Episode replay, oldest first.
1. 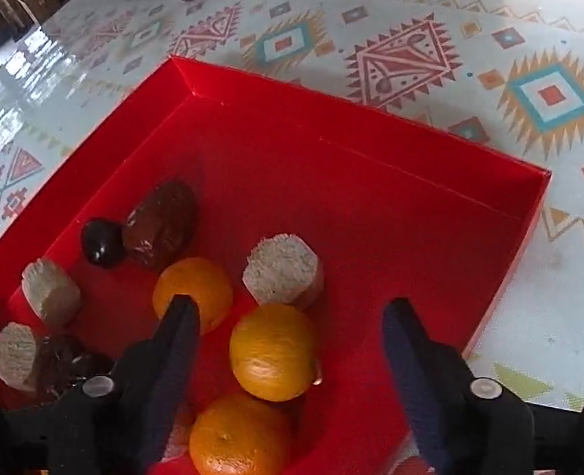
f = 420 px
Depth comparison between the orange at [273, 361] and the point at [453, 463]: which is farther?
The orange at [273, 361].

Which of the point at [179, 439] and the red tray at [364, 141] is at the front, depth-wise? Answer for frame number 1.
The point at [179, 439].

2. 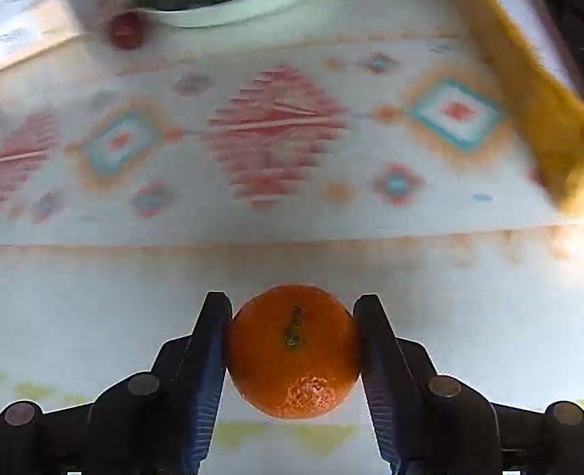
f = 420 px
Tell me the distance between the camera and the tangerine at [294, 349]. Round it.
0.10 m.

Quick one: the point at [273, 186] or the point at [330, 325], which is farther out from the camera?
The point at [273, 186].

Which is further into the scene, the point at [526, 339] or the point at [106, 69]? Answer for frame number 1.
The point at [106, 69].

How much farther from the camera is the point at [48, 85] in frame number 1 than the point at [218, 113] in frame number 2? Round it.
0.18 m.

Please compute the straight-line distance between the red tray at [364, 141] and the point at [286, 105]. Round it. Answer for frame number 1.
0.05 m.

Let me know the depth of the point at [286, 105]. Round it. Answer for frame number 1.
0.21 m.

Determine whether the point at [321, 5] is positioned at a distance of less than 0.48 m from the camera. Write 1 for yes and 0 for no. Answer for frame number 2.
1

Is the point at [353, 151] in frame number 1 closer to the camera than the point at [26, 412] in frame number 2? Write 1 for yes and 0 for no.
0

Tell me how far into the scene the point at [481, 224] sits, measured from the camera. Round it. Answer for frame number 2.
0.16 m.

